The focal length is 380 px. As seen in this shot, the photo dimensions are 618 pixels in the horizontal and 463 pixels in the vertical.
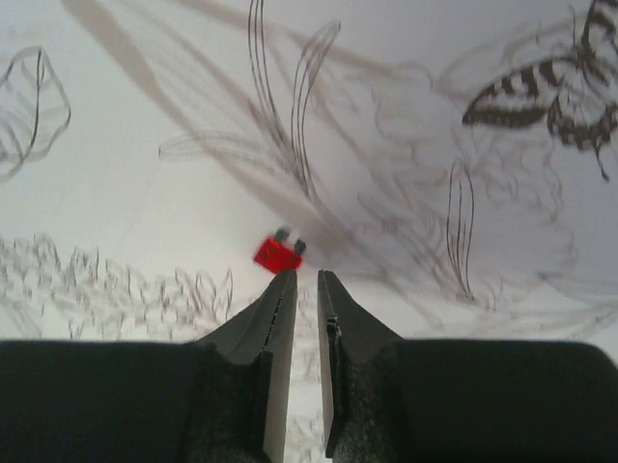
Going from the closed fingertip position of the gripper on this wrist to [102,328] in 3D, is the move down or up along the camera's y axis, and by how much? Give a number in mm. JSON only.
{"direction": "down", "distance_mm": 26}

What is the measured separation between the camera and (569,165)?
0.154m

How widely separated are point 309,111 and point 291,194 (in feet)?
0.110

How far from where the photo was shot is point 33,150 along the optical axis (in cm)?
15.2

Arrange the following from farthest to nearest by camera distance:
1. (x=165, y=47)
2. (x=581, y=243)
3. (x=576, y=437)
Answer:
(x=581, y=243)
(x=165, y=47)
(x=576, y=437)

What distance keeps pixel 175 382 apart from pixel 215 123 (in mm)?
132

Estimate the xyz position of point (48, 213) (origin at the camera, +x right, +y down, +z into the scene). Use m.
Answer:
(-0.111, -0.008, 0.159)

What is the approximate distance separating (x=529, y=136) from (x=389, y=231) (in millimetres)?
67

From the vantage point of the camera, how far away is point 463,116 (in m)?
0.148

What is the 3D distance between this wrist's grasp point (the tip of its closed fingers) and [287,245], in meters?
0.019

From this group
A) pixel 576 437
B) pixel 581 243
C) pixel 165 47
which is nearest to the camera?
pixel 576 437

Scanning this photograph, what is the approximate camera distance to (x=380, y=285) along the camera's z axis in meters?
0.167

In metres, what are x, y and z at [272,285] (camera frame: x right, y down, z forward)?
(-0.013, 0.017, 0.122)

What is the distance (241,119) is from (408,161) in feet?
0.225

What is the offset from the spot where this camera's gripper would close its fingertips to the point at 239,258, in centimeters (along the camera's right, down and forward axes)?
(-2.5, -0.7, 1.5)

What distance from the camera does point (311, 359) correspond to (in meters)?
0.177

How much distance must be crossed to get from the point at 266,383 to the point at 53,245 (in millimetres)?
147

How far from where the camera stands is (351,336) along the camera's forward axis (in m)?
0.082

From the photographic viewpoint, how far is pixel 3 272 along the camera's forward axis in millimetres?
166

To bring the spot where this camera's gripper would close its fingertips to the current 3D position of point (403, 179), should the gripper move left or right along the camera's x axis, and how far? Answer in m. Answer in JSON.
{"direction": "right", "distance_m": 0.043}

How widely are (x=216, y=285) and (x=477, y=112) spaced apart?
0.129 metres

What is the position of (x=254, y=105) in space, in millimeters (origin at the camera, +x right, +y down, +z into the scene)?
(-22, -50, 147)

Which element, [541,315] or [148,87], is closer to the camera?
[148,87]

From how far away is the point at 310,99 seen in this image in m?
0.147

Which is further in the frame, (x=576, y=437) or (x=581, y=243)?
(x=581, y=243)

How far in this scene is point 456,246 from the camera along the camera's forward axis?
0.534ft

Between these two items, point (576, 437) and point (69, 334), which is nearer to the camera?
point (576, 437)
